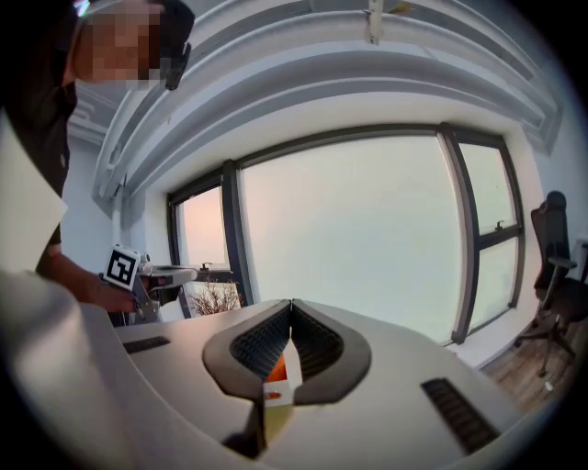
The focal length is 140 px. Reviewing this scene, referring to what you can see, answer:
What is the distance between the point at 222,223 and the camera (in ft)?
3.517

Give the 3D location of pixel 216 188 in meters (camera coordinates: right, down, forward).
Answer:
(-0.664, -0.382, 1.074)

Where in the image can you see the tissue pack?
(277,371)

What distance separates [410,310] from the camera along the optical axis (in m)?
0.729

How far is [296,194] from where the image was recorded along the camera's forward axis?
929 millimetres

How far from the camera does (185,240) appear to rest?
1244 mm

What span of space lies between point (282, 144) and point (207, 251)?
1.104 m

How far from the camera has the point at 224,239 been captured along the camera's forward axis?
42.25 inches

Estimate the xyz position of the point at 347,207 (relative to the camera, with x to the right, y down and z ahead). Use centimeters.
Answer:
(34.2, -16.0, 84.0)

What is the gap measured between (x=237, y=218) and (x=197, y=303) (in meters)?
0.663

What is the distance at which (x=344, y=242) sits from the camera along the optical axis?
0.851 metres

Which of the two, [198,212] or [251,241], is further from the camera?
[198,212]

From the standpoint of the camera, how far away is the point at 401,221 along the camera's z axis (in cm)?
75.0

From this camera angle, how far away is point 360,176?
0.812 metres

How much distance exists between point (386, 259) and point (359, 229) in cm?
25.9

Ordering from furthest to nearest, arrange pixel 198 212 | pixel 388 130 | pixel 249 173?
pixel 198 212 > pixel 249 173 > pixel 388 130

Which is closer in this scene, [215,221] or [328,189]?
[328,189]

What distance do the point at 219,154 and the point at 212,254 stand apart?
828 millimetres
